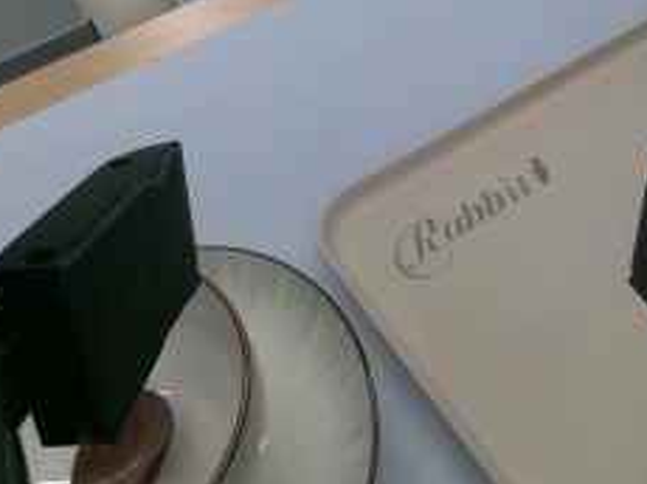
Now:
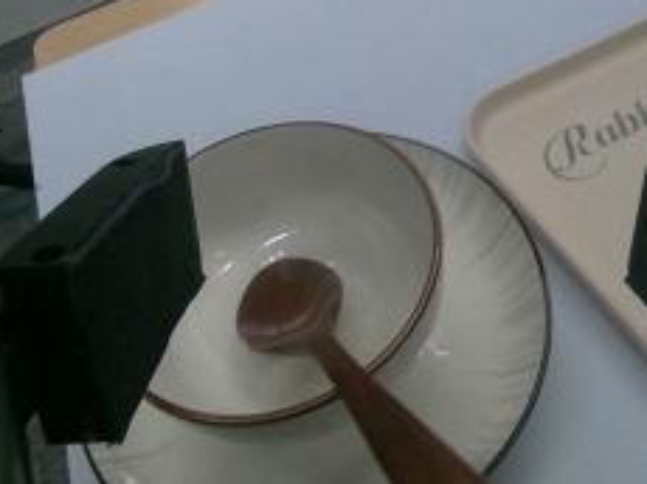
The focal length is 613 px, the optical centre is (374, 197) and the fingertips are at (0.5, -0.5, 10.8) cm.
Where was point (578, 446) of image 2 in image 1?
out of view
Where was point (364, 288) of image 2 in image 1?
[208, 415]
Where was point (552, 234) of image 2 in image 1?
[400, 339]
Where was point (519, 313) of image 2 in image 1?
[354, 432]
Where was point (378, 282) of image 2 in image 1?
[220, 405]
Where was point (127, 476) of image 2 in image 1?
out of view
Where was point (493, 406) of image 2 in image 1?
out of view
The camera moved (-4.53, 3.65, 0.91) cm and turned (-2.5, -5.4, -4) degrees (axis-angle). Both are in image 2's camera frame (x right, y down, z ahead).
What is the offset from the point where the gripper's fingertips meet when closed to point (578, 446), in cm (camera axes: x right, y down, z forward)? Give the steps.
Same point in image 1: out of view, so can't triangulate
Depth by eye ≈ 21.6 cm
Right of the camera = (x - centre x) * depth / focal length = (578 - 374) * 21.6 / 613 = 7.2 cm
Down from the camera = (y - centre y) * depth / focal length = (446 - 197) * 21.6 / 613 = 8.8 cm
Offset = (right, down, depth) - fingertips = (7.2, 8.8, 21.6) - (0.5, -0.5, 10.8) = (6.7, 9.3, 10.8) cm
Would the fingertips close on that exact spot? no
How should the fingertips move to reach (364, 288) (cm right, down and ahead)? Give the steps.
Same point in image 1: (208, 415)
Lens distortion: small
Without the rotation = (208, 415) rotated by (2.5, 5.4, 4) degrees = (257, 371)
Shift in x = 257 - 364 = -107 px
Pixels from centre = 257 - 374 = -117 px
Depth = (focal length * move right - pixels from centre * move ahead) / shift = (613 * (-4.53) - (-117) * 0.91) / (-107) = (-2776.89 - (-106.47)) / (-107) = -2670.42 / (-107) = 25.0 cm
Right of the camera = (x - centre x) * depth / focal length = (364 - 374) * 25.0 / 613 = -0.4 cm
Down from the camera = (y - centre y) * depth / focal length = (288 - 197) * 25.0 / 613 = 3.7 cm
Offset = (right, down, depth) - fingertips = (-0.4, 3.7, 25.0) - (0.5, -0.5, 10.8) = (-0.9, 4.2, 14.2) cm
Would the fingertips close on that exact spot? no
